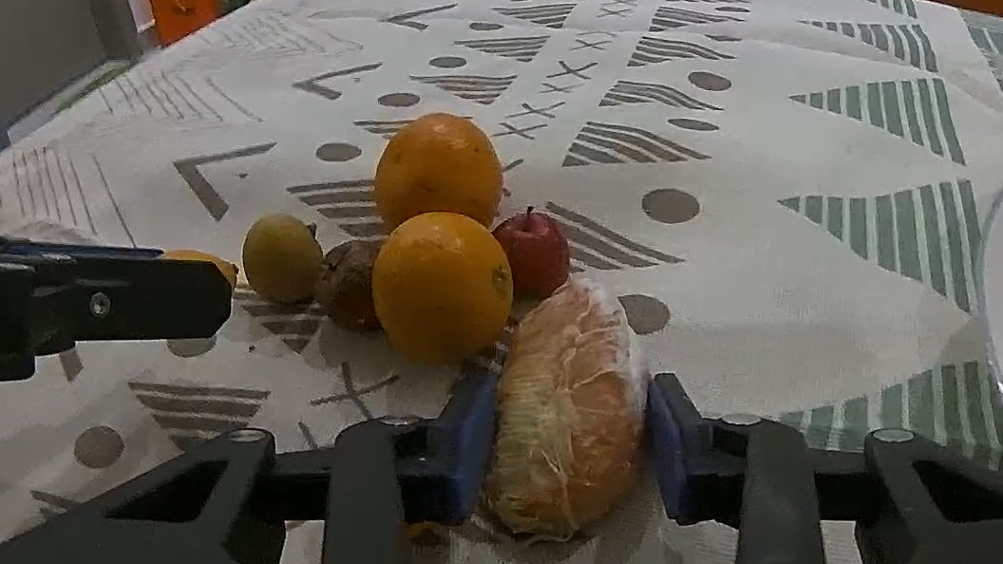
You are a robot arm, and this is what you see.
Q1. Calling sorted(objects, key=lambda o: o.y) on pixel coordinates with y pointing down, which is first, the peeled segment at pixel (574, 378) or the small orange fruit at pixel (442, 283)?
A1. The small orange fruit

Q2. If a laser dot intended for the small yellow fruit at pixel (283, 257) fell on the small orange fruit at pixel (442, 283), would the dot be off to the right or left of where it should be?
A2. Right

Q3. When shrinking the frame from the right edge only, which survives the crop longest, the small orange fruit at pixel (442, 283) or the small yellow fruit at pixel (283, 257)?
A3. The small yellow fruit

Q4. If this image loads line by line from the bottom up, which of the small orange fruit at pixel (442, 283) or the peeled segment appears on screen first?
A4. The peeled segment

